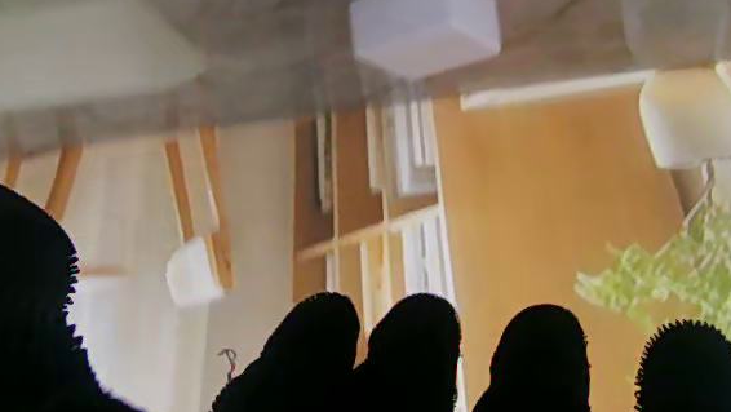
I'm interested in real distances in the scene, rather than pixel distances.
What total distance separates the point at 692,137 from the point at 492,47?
221 millimetres

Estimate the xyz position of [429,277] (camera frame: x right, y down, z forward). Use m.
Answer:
(0.044, 0.048, 0.493)

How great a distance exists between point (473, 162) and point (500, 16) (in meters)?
0.147

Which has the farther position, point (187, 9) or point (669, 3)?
point (669, 3)

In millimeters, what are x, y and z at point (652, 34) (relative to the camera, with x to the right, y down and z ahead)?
(181, -109, 442)

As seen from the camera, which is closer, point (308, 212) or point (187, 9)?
point (187, 9)

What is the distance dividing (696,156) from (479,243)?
0.163m

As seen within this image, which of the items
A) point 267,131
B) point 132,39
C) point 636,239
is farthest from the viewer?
point 267,131

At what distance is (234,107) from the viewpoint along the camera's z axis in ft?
1.680

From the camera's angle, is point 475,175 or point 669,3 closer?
point 669,3

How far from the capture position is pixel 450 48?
0.352 meters

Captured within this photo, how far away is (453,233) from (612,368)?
13.3 cm

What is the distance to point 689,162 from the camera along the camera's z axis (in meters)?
0.496

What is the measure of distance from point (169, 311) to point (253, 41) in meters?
0.223

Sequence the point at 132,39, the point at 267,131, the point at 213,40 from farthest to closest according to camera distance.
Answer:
1. the point at 267,131
2. the point at 213,40
3. the point at 132,39

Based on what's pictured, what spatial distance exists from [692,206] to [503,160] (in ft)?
0.427

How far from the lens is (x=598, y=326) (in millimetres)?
463

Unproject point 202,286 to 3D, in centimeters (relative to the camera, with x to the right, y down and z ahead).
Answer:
(-12.0, 5.8, 51.9)

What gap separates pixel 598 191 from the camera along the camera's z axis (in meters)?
0.498

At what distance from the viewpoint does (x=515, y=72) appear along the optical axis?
1.614ft

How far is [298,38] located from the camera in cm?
39.5

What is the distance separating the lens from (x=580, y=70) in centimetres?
50.5

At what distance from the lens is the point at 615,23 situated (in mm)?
421
